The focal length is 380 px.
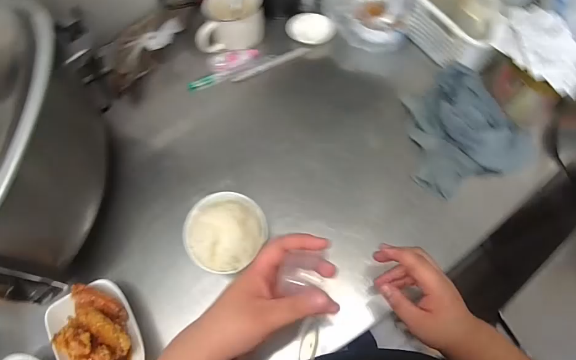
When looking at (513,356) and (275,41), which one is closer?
(513,356)

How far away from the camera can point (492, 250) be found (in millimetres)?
1086

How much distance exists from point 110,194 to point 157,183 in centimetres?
8.3

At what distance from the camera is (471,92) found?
1.755 ft

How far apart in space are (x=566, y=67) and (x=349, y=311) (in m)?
0.47

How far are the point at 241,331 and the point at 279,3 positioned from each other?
57.0 cm

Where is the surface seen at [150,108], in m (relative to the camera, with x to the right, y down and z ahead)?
(-0.237, -0.122, 0.614)

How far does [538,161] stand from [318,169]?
36.9cm

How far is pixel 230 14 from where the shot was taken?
0.61 metres

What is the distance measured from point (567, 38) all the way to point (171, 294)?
69.2 centimetres

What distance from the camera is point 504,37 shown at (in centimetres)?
46.0

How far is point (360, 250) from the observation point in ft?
1.66

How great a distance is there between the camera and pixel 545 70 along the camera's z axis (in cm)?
42.9

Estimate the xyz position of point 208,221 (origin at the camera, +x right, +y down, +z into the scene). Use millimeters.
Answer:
(-98, 50, 458)

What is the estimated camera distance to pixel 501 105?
0.54m

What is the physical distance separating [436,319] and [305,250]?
0.16m

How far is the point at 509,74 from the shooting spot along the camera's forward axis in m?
0.51

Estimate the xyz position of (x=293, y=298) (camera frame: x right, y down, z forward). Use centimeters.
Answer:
(0.3, 9.4, 29.3)

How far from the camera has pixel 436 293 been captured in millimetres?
351
